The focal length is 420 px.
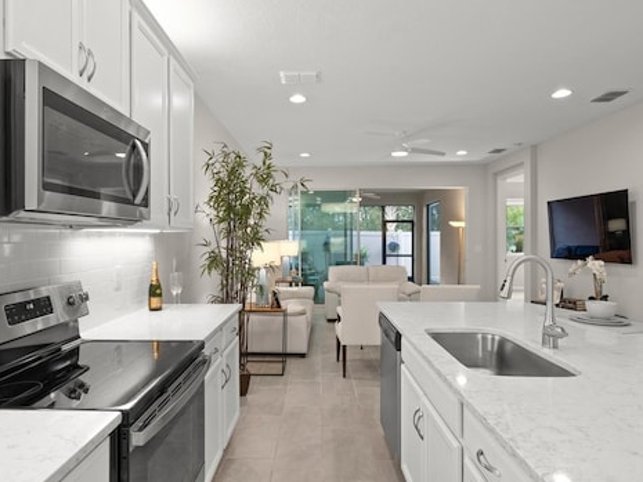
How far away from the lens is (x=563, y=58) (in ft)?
10.4

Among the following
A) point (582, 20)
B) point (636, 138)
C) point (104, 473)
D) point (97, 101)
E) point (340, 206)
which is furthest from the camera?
point (340, 206)

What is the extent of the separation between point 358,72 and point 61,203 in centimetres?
267

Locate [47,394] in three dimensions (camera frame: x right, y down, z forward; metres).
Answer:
(-0.81, 0.46, 1.20)

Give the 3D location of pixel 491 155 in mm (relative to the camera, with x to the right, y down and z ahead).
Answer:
(2718, -1372, 6873)

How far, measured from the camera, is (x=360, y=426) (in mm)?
3054

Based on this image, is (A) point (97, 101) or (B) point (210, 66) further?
(B) point (210, 66)

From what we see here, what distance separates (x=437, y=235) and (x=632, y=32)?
7353 millimetres

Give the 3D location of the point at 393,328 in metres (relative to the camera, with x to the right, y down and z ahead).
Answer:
(0.40, 0.49, 2.35)

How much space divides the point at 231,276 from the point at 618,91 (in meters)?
3.89

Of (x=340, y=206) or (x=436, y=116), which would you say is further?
(x=340, y=206)

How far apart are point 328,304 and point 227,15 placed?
5100 millimetres

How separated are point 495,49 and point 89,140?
2758 millimetres

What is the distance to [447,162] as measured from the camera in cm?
752

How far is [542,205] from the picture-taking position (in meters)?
6.06

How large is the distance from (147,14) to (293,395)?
2.99 meters

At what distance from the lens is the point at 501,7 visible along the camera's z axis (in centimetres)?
243

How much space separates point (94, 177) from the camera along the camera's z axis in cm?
136

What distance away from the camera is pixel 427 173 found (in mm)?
7631

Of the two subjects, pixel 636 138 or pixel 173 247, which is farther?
pixel 636 138

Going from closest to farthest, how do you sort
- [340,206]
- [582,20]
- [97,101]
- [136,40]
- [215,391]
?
[97,101] → [136,40] → [215,391] → [582,20] → [340,206]

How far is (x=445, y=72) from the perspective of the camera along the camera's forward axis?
3390 millimetres

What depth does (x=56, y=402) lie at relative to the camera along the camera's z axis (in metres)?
1.13
